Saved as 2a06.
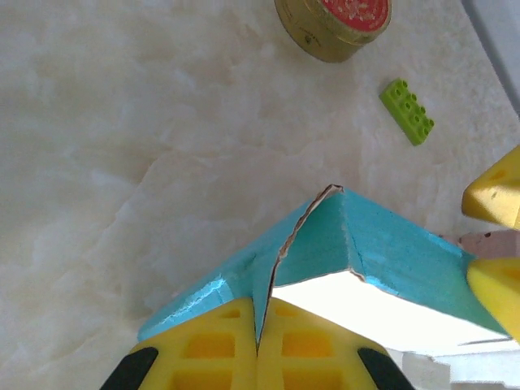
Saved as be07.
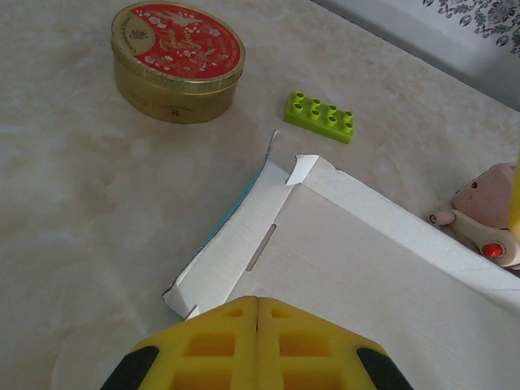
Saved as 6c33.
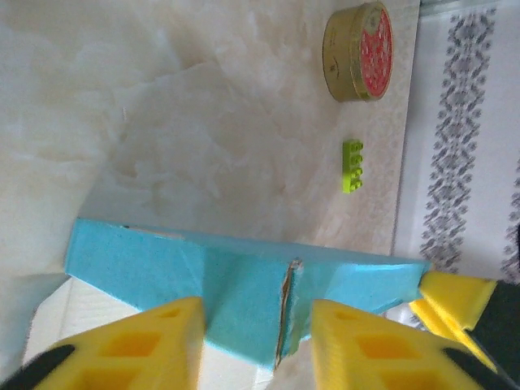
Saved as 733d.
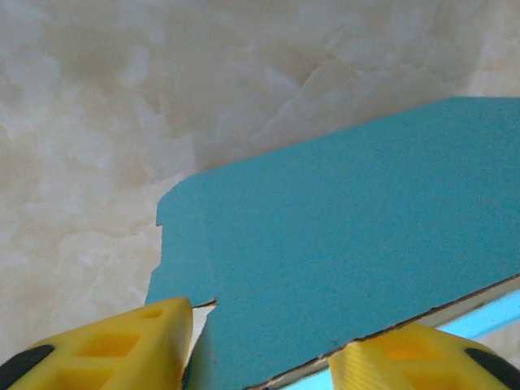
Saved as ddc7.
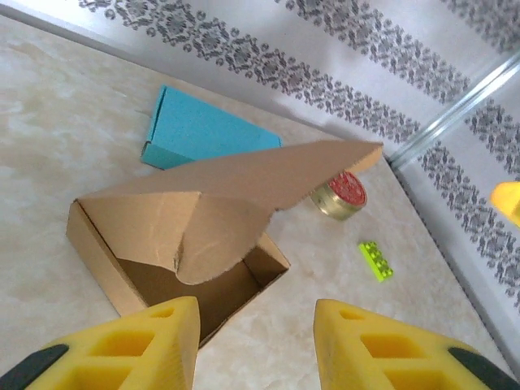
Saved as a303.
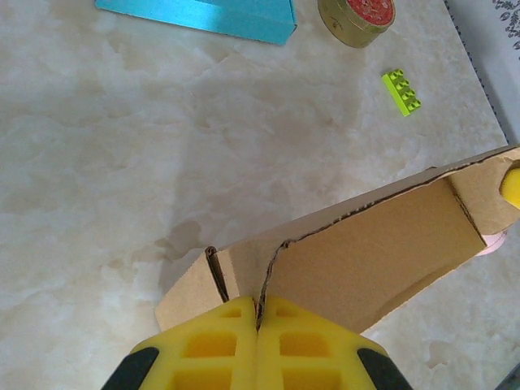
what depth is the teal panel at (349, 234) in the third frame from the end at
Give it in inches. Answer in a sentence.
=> Measured from the camera, the teal panel at (349, 234) in the third frame from the end is 4.5 in away.
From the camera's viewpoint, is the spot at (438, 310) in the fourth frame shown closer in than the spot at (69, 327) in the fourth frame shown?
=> yep
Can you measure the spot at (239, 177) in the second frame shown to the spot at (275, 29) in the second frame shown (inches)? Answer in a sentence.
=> The distance of the spot at (239, 177) in the second frame shown from the spot at (275, 29) in the second frame shown is about 8.9 in.
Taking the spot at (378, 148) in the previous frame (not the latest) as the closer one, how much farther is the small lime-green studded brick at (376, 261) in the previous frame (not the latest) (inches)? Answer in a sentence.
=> Compared with the spot at (378, 148) in the previous frame (not the latest), the small lime-green studded brick at (376, 261) in the previous frame (not the latest) is farther from the lens by 10.6 in.
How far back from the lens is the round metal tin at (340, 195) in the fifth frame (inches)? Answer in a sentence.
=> The picture puts the round metal tin at (340, 195) in the fifth frame at a depth of 19.7 in.
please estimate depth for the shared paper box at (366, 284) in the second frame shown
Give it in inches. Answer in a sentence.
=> In camera coordinates, the shared paper box at (366, 284) in the second frame shown has a depth of 8.4 in.
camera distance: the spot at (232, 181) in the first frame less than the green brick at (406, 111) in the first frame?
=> yep
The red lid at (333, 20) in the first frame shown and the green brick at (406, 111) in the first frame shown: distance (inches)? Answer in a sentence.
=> From the red lid at (333, 20) in the first frame shown to the green brick at (406, 111) in the first frame shown it is 4.7 in.
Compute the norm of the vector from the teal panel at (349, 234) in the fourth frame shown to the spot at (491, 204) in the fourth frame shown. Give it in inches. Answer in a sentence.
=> The teal panel at (349, 234) in the fourth frame shown and the spot at (491, 204) in the fourth frame shown are 2.1 in apart.
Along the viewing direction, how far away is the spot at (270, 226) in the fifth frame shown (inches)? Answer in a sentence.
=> The spot at (270, 226) in the fifth frame shown lies at roughly 17.1 in from the camera.
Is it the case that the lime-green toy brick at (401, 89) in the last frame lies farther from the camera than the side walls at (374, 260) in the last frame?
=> yep
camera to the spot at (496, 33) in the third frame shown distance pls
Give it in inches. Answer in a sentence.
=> Along the camera's viewing axis, the spot at (496, 33) in the third frame shown is 22.0 in out.
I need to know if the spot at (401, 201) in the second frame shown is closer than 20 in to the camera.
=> yep
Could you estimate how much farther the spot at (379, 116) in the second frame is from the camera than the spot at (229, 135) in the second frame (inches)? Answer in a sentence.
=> The front-to-back separation from the spot at (229, 135) in the second frame back to the spot at (379, 116) in the second frame is 3.1 in.
